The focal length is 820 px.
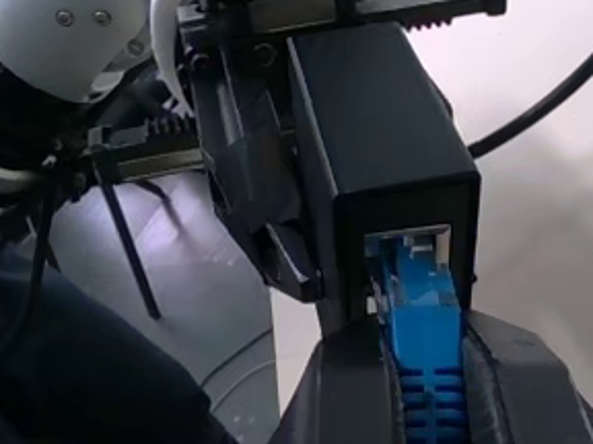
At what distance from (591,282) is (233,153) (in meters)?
0.16

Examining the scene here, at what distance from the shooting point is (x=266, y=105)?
0.493ft

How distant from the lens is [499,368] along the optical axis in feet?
0.25

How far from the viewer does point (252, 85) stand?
0.16 meters

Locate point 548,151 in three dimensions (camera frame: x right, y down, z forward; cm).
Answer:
(9.9, -2.8, 31.7)

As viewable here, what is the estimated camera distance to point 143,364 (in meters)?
0.82

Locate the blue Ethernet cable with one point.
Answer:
[423, 360]

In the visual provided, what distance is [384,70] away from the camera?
12.6cm

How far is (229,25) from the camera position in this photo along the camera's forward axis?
0.17 m

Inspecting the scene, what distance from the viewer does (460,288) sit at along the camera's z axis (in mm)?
113

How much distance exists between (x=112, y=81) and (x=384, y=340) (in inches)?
7.86

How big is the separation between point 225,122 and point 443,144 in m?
0.06

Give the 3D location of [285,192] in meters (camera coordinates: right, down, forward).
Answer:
(-0.002, -0.005, 0.132)

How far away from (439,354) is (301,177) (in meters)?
0.05

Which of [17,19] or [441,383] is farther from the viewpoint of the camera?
[17,19]

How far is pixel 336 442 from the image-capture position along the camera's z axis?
6.7 cm

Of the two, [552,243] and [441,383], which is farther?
[552,243]

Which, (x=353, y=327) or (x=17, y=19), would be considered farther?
(x=17, y=19)

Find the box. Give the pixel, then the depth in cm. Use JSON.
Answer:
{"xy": [377, 153], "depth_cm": 10.9}
